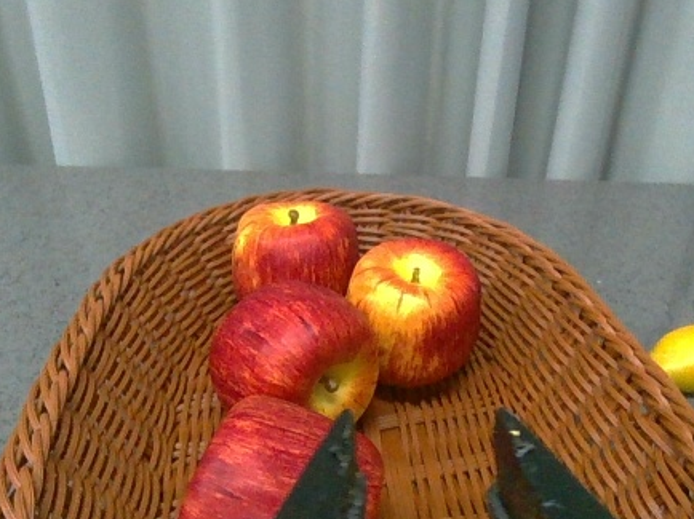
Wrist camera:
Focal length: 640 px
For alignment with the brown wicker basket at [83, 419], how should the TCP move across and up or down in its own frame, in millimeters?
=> left 113, down 98
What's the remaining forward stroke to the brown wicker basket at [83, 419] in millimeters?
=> 108
